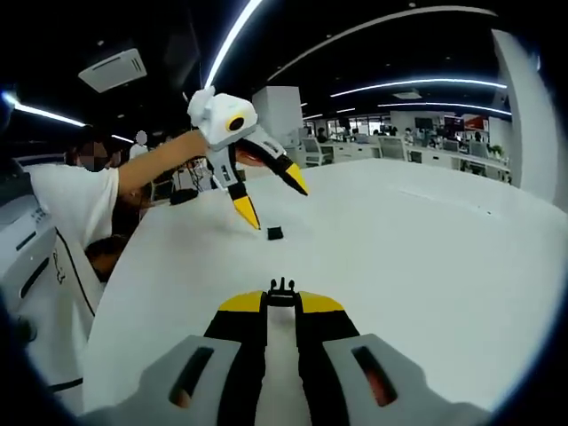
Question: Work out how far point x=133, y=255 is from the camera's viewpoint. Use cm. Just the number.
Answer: 24.1

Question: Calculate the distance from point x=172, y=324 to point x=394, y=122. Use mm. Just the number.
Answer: 6257

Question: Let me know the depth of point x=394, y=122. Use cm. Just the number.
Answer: 446.5

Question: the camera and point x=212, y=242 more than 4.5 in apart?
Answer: Yep

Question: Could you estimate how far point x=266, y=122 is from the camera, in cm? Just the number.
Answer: 480.3

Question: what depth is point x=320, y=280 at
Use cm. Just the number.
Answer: 16.6

